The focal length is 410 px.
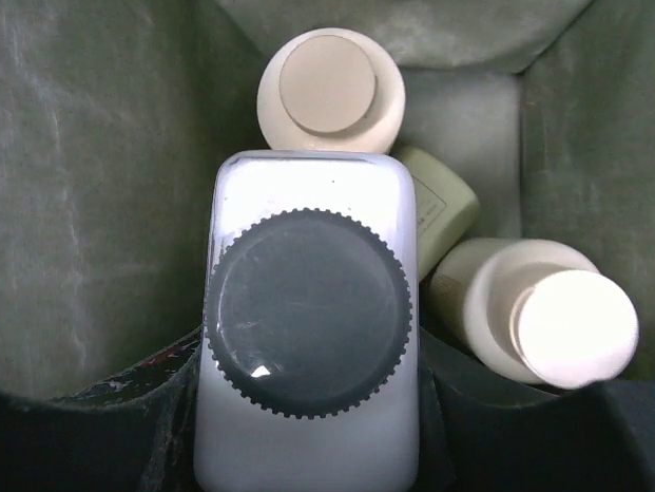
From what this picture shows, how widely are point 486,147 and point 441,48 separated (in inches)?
3.99

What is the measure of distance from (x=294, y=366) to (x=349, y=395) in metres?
0.010

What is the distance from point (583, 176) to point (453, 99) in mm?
121

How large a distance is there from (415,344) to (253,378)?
3.1 centimetres

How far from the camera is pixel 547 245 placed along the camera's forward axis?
0.645ft

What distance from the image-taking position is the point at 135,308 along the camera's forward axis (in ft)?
0.469

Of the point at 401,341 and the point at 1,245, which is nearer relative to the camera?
the point at 401,341

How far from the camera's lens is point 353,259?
71 mm

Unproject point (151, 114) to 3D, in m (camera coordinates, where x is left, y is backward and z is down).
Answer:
(0.067, -0.155, -0.050)

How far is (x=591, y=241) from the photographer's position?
0.219 meters

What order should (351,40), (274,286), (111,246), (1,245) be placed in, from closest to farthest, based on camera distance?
(274,286)
(1,245)
(111,246)
(351,40)

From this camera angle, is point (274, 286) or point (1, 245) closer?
point (274, 286)

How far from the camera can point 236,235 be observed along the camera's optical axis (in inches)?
3.13

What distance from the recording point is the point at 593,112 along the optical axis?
0.206m

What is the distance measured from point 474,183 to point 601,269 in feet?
0.404

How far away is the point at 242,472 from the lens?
2.90 inches

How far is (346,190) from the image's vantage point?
0.082 m

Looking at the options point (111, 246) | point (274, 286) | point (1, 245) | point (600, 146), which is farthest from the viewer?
point (600, 146)

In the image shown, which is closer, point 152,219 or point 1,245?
point 1,245

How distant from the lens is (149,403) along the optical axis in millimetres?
60

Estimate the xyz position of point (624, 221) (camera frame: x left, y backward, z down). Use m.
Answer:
(-0.138, -0.191, -0.012)

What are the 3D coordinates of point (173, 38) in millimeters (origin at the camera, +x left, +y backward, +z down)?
(64, -170, -86)

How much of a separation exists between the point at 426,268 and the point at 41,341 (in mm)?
206
